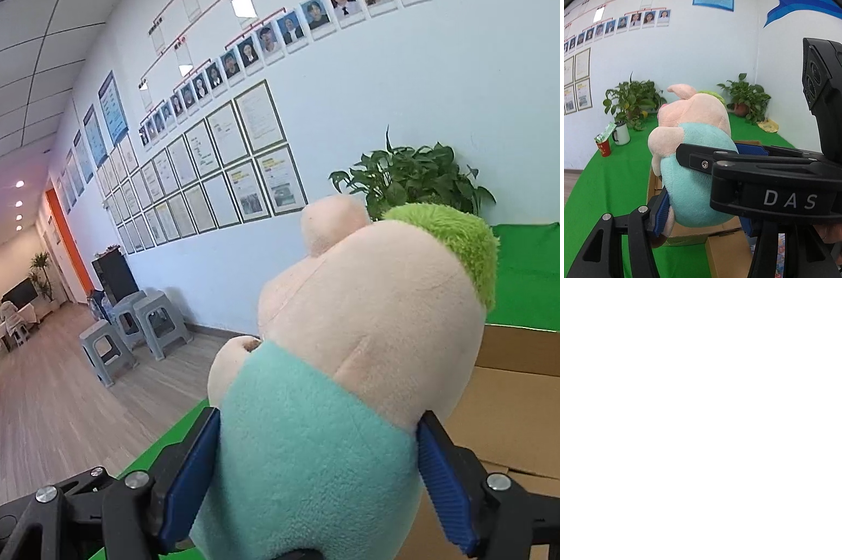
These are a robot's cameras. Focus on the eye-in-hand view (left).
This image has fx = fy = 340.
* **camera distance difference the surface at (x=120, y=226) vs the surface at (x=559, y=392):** 261.2 cm
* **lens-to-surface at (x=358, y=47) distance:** 95.4 cm
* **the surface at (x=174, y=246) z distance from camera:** 238.5 cm
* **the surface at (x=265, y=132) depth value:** 141.9 cm
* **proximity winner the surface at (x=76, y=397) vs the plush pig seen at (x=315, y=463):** the plush pig seen at (x=315, y=463)
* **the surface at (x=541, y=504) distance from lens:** 5.4 cm
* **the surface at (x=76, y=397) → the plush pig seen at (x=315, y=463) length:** 299.0 cm
